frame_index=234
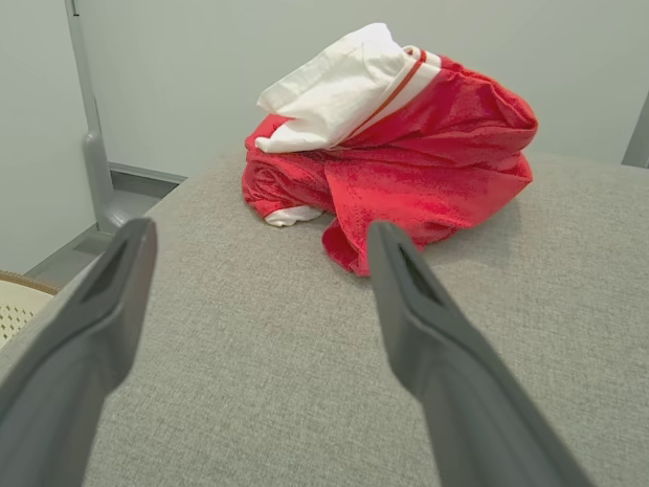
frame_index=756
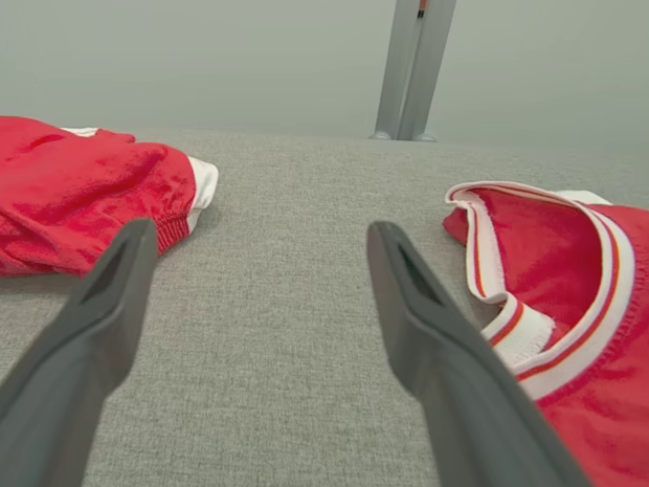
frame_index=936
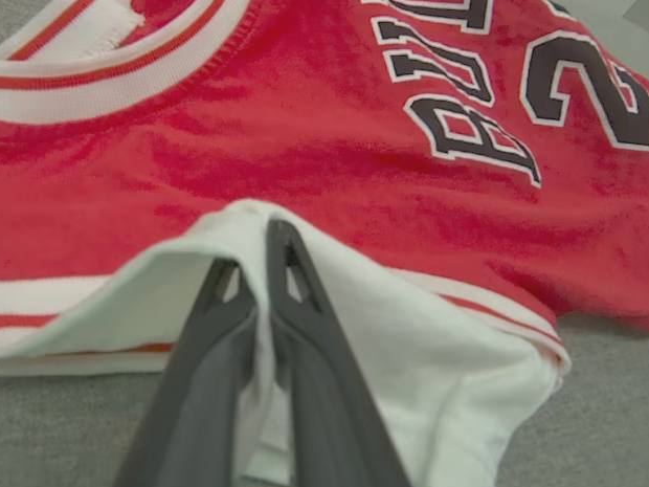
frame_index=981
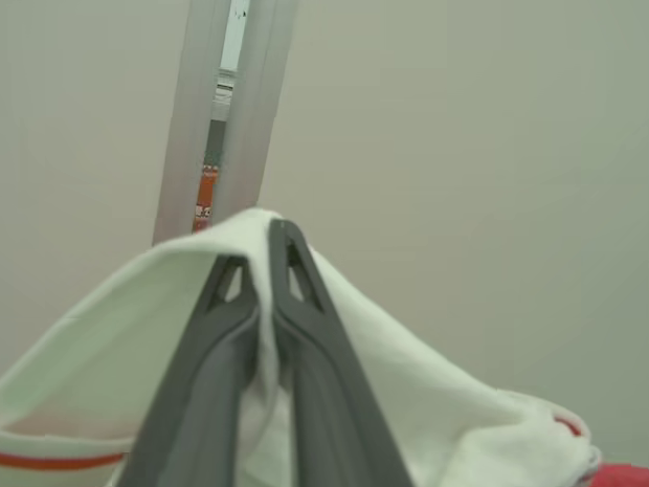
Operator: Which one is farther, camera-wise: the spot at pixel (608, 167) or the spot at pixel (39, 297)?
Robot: the spot at pixel (608, 167)
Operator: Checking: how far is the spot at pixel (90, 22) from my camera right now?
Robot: 32.0 cm
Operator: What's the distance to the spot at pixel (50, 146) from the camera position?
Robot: 33.3 cm
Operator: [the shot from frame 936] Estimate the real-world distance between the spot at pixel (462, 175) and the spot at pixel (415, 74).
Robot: 4.0 cm
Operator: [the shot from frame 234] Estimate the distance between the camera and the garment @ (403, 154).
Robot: 34.9 cm
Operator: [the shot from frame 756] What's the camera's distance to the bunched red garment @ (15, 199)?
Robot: 23.7 cm
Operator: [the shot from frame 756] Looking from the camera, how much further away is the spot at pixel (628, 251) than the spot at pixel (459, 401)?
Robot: 18.1 cm
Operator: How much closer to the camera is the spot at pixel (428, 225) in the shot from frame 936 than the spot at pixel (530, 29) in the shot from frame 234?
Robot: 56.8 cm
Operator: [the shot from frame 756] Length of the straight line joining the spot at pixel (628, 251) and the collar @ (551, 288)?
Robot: 4.0 cm
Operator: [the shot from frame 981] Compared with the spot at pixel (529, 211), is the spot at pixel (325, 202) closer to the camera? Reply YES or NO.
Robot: YES
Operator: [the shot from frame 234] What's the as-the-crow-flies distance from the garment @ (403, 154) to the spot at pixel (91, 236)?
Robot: 68.0 cm
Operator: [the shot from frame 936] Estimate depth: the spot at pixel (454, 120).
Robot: 18.6 cm
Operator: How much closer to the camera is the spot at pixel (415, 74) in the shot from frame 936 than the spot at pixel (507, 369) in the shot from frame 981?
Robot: 43.9 cm
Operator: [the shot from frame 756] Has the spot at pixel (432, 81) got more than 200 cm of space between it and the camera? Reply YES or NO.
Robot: NO
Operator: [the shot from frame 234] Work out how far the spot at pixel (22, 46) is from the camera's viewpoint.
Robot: 61.6 cm
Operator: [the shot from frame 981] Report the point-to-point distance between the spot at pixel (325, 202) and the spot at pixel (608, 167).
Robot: 35.5 cm
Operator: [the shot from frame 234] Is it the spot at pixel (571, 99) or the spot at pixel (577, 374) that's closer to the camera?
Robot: the spot at pixel (577, 374)
